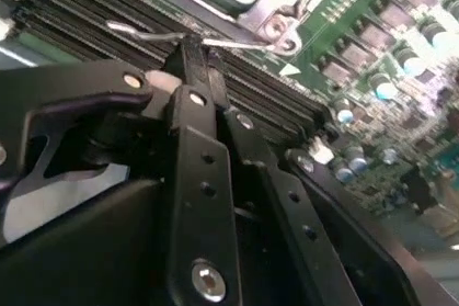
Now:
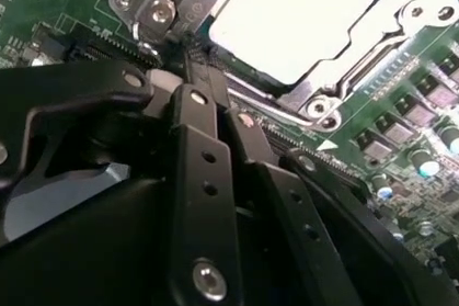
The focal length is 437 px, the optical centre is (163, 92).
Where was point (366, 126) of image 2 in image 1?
[325, 49]
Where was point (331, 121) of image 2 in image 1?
[291, 44]
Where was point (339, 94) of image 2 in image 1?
[295, 15]
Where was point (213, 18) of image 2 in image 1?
out of view
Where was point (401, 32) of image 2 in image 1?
out of view
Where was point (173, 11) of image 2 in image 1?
out of view
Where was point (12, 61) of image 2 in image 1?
out of view
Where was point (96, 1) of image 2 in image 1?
out of view
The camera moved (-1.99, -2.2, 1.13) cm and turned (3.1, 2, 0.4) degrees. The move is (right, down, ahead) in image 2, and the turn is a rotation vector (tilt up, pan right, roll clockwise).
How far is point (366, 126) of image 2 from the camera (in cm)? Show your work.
Same point in image 1: (325, 49)
Lens distortion: small
With the camera's turn undone = (325, 49) rotated by (-3.1, -2, -0.4) degrees = (307, 72)
Parallax in x = 307 - 366 = -59 px
Pixels from centre = 307 - 163 = 144 px
Depth = (focal length × move right - pixels from centre × move ahead) / parallax = (437 × (-1.99) - 144 × 1.13) / (-59) = (-869.63 - 162.72) / (-59) = -1032.35 / (-59) = 17.5 cm
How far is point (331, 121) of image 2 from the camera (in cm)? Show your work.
Same point in image 1: (291, 44)
Lens distortion: small
With the camera's turn undone = (291, 44) rotated by (-3.1, -2, -0.4) degrees = (274, 67)
Parallax in x = 274 - 331 = -57 px
Pixels from centre = 274 - 163 = 111 px
Depth = (focal length × move right - pixels from centre × move ahead) / parallax = (437 × (-1.99) - 111 × 1.13) / (-57) = (-869.63 - 125.43) / (-57) = -995.06 / (-57) = 17.5 cm
